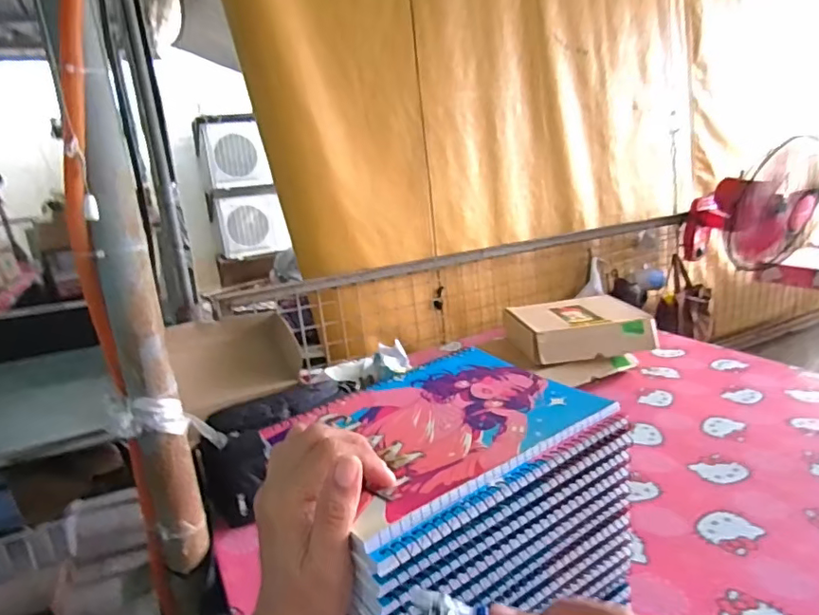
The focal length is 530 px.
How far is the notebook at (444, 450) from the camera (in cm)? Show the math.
Edge pixels: (364, 540), (610, 399)
Actual size ≈ 19.3 cm
Apparent size = √((610 - 364)² + (540 - 399)²) = 284 px
Depth = focal length · actual size / apparent size = 530 · 19.3 / 284 = 36.0 cm
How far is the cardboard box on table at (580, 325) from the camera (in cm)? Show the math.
Edge pixels: (507, 338), (654, 319)
Actual size ≈ 34.2 cm
Apparent size = √((654 - 507)² + (338 - 319)²) = 148 px
Depth = focal length · actual size / apparent size = 530 · 34.2 / 148 = 122.5 cm
